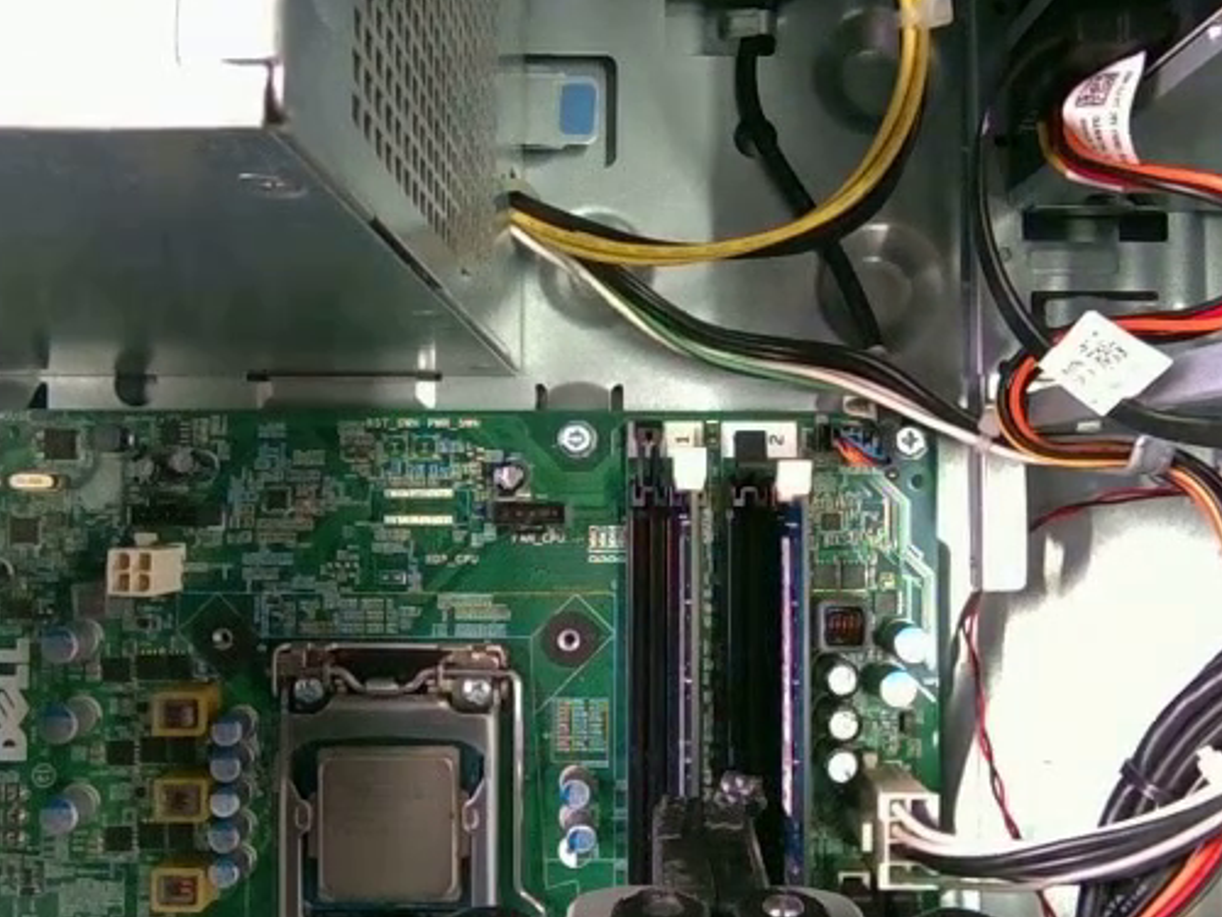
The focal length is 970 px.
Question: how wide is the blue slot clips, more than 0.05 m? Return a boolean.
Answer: I don't see the blue slot clips anywhere in the frame.

